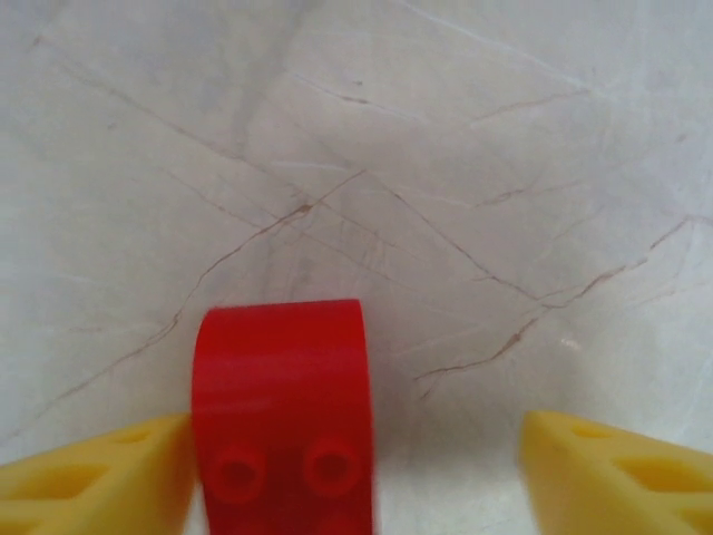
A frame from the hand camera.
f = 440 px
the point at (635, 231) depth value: 9.4 centimetres.
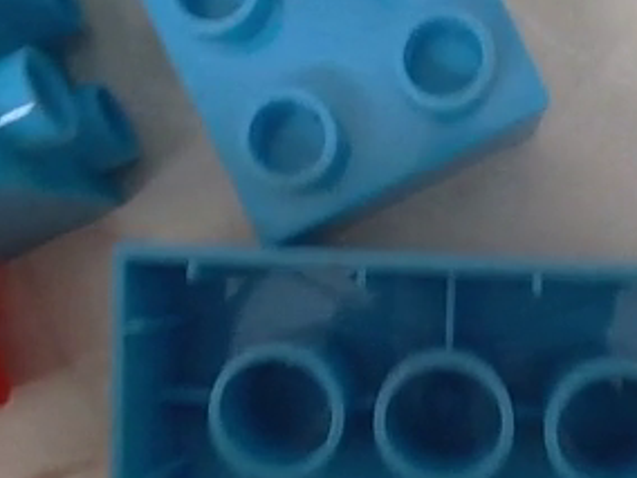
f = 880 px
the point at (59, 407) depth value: 11.2 centimetres.
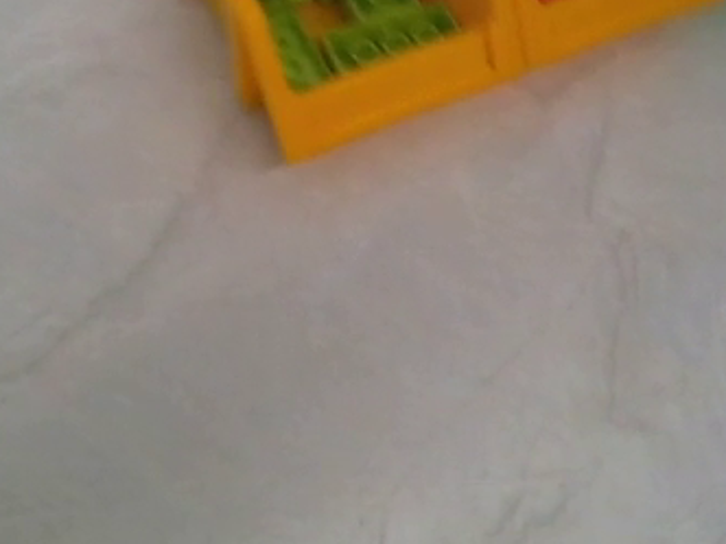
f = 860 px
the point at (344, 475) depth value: 33.2 centimetres.
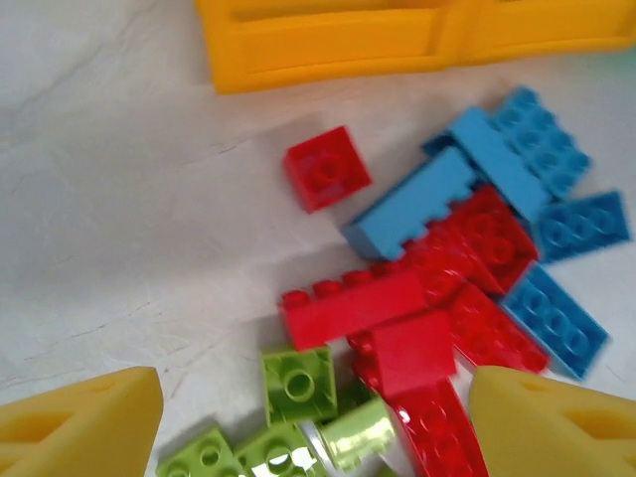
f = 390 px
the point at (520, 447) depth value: 7.2 centimetres.
